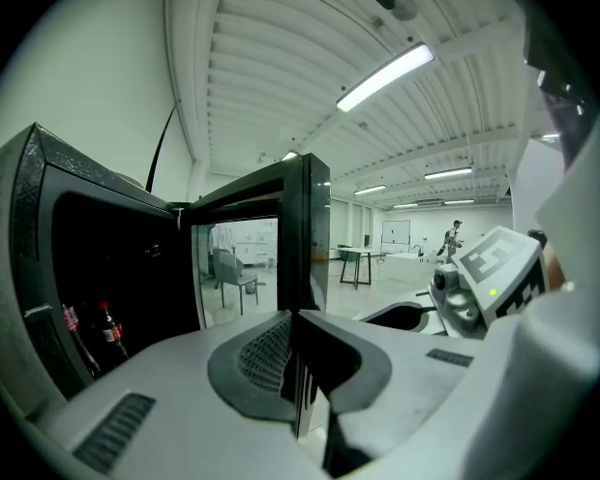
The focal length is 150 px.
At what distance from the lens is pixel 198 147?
211.9cm

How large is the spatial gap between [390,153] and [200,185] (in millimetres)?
4339

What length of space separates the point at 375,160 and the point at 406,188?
1.887m

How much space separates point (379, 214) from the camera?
5.052 metres

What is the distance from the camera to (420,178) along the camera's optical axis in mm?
3543

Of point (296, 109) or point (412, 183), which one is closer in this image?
point (296, 109)

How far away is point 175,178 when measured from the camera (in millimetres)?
1704

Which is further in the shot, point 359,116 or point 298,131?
point 298,131

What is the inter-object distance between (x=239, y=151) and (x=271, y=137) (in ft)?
3.099

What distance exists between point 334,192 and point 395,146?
2.438 metres

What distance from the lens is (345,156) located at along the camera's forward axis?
3145 mm

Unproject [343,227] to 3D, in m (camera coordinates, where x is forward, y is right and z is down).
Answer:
(4.747, 1.429, -0.402)

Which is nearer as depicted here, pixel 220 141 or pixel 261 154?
pixel 220 141

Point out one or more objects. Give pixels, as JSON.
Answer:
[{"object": "cola bottle", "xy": [107, 331]}]

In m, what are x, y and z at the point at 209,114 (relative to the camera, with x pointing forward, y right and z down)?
(1.660, -1.429, -2.016)

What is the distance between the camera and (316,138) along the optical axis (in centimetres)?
229.6

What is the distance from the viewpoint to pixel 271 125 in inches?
83.84

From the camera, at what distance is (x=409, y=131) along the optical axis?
1.870m
